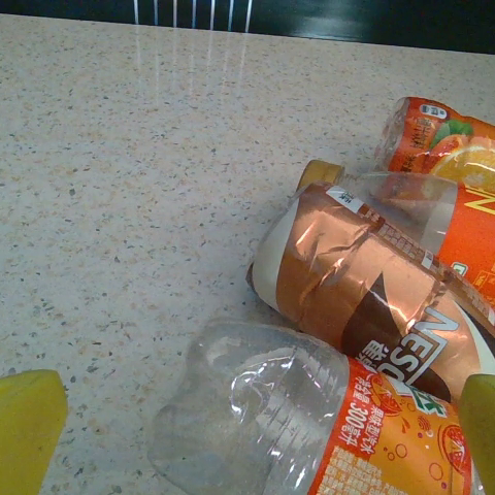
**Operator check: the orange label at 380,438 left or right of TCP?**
right

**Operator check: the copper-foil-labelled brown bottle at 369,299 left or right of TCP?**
right

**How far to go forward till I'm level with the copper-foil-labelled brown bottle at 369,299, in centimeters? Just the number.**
5.2

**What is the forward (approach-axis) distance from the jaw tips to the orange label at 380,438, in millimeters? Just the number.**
6

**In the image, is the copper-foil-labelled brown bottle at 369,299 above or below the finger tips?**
above

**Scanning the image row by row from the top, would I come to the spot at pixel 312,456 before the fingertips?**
no

